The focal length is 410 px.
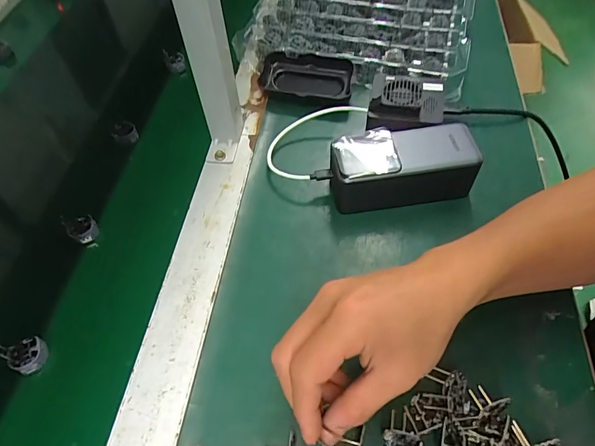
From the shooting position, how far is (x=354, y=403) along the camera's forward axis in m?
0.23

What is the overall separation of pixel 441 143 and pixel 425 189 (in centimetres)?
4.4

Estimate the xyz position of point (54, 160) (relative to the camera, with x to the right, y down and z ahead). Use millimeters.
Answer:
(-606, -157, 1033)

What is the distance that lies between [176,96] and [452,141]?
12.85 inches

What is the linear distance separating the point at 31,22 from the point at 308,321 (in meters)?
0.78

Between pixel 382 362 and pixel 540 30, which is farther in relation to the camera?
pixel 540 30

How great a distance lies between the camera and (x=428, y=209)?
39.8 cm

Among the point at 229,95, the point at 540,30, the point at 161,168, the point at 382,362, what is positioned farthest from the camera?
the point at 540,30

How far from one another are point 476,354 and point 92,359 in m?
0.50

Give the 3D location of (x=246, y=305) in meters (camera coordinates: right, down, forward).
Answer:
(-0.044, 0.071, 0.353)

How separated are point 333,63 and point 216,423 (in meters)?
0.39

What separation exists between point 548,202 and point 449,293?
0.472 ft

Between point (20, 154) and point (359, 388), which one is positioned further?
point (20, 154)

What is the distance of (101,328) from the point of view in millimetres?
579

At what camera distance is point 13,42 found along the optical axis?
29.24 inches

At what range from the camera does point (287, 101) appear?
474 millimetres

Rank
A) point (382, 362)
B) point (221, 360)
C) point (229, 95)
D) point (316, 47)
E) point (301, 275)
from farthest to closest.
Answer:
point (316, 47) → point (229, 95) → point (301, 275) → point (221, 360) → point (382, 362)

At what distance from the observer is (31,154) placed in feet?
3.34

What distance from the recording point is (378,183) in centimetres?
37.1

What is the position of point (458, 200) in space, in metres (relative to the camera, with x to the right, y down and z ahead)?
(0.155, -0.021, 0.399)

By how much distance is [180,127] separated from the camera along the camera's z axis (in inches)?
20.46

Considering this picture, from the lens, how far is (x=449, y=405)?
286mm
